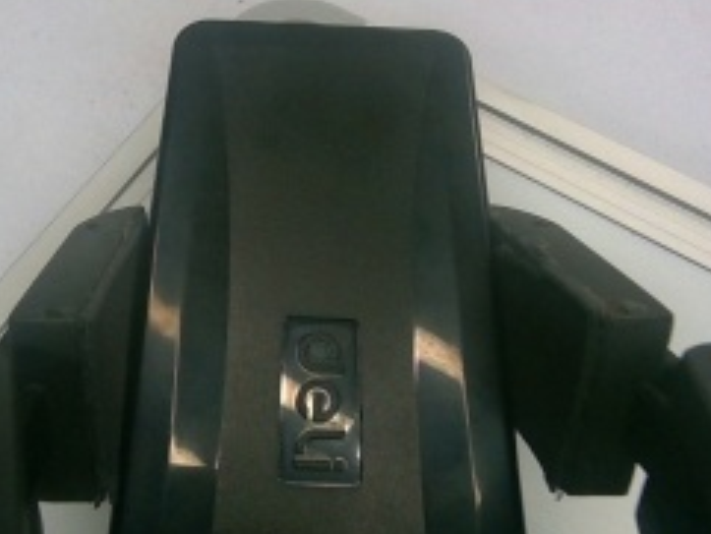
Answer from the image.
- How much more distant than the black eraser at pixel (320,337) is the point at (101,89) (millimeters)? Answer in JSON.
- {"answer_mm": 66}
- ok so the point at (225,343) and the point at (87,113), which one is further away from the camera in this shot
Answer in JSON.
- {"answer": "point at (87,113)"}
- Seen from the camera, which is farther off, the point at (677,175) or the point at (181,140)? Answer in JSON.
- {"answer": "point at (677,175)"}
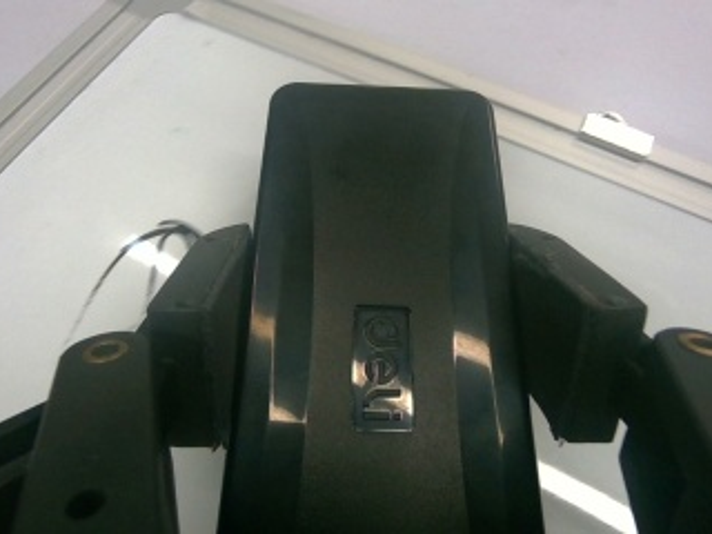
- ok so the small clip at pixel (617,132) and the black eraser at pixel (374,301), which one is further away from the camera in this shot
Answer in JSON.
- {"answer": "small clip"}
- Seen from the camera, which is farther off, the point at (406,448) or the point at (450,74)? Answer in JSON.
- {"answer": "point at (450,74)"}
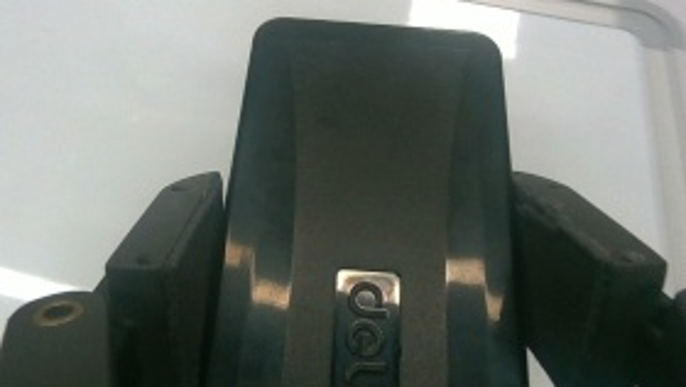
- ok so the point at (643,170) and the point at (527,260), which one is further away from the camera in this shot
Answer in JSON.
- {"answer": "point at (643,170)"}
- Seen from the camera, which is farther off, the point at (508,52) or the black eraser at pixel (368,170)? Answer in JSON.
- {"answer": "point at (508,52)"}
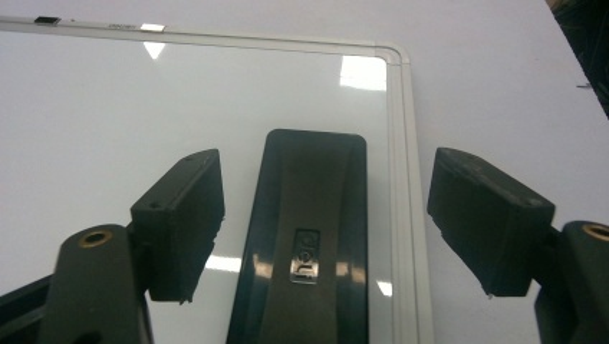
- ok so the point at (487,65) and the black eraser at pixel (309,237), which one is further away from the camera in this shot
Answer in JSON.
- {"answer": "point at (487,65)"}
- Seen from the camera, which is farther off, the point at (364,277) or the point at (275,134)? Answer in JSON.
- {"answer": "point at (275,134)"}
